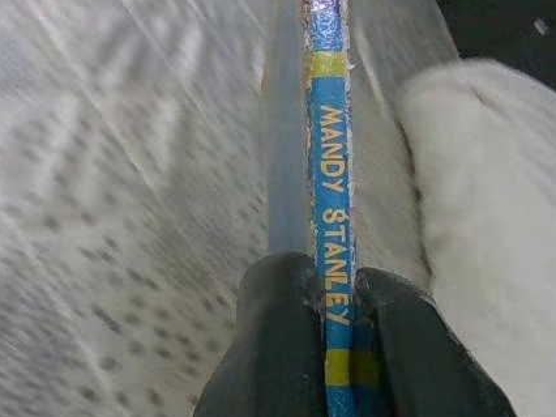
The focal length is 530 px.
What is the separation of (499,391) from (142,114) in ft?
1.257

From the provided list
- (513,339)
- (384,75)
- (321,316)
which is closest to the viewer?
(321,316)

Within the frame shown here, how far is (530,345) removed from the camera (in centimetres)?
38.7

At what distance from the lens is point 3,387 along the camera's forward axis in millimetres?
236

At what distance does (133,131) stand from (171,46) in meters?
0.139

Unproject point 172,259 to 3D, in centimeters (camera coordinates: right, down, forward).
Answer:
(-6.7, 3.3, 34.0)

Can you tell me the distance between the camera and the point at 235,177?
1.437ft

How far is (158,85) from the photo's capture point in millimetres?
448

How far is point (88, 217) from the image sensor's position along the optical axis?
32.0 cm

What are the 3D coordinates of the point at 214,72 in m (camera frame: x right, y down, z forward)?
(-0.060, -0.129, 0.520)

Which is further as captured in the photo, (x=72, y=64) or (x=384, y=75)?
(x=384, y=75)

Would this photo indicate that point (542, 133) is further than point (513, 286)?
Yes

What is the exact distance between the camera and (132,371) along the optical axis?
27.7cm

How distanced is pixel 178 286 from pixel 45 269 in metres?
0.079

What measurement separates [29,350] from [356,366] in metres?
0.216

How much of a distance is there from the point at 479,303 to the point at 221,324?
0.230m

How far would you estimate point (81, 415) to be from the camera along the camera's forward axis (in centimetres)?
24.9

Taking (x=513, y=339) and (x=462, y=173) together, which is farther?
(x=462, y=173)

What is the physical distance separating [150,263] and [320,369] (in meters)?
0.276

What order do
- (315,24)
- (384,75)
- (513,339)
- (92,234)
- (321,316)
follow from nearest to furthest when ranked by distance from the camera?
1. (321,316)
2. (315,24)
3. (92,234)
4. (513,339)
5. (384,75)

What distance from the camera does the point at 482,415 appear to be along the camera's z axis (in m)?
0.060

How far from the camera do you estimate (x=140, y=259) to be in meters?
0.324

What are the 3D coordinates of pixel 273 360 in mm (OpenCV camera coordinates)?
(-1, 19, 64)
